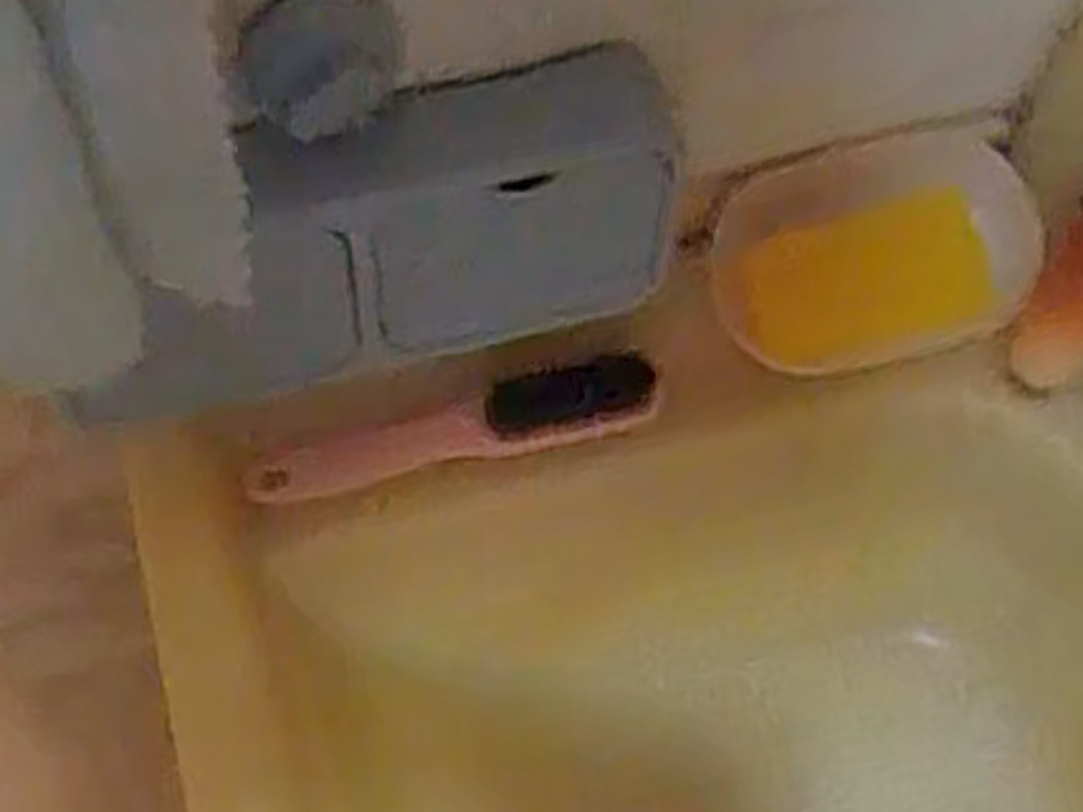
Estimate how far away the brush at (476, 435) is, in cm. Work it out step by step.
Edges: (248, 476), (658, 382)
Physical size parallel to the image plane: about 19.2 cm
Size in pixels = sqrt((658 - 248)^2 + (476 - 382)^2) = 421 px
Focal length: about 1430 px
Distance = focal length * physical size / size in pixels = 1430 * 19.2 / 421 = 65.2 cm
